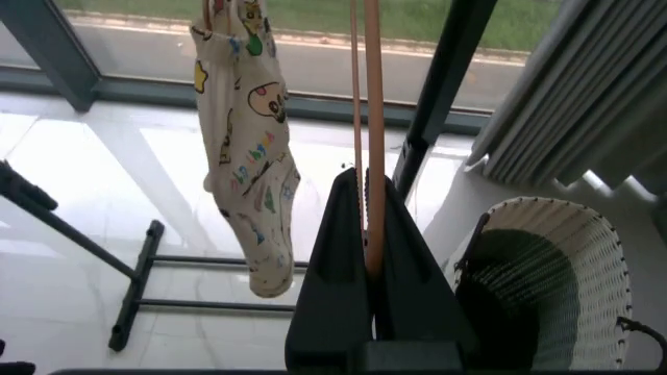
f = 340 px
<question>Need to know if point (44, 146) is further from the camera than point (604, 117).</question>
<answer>yes</answer>
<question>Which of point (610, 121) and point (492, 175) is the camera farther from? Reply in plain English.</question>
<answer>Between point (610, 121) and point (492, 175), the object deeper in the scene is point (492, 175).</answer>
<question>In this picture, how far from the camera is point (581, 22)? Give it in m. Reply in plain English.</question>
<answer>The z-distance from the camera to point (581, 22) is 0.82 meters.</answer>
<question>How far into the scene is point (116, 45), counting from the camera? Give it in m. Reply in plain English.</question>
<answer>Point (116, 45) sits 1.30 meters from the camera.</answer>
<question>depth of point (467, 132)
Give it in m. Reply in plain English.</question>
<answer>Looking through the camera, point (467, 132) is about 1.43 meters away.</answer>
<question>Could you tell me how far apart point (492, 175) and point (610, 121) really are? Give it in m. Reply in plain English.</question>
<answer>The estimated distance from point (610, 121) to point (492, 175) is 0.40 meters.</answer>
